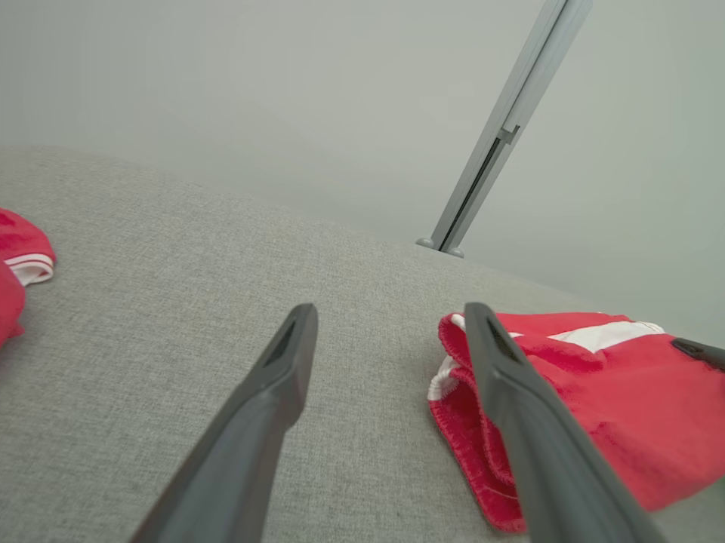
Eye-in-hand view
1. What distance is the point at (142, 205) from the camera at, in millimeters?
314
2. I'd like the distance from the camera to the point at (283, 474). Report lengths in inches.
6.5
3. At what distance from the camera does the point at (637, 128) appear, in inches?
25.0
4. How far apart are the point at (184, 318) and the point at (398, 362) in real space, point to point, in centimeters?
13.1
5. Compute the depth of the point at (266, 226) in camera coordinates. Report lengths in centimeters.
35.0
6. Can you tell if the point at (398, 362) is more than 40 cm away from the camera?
nope
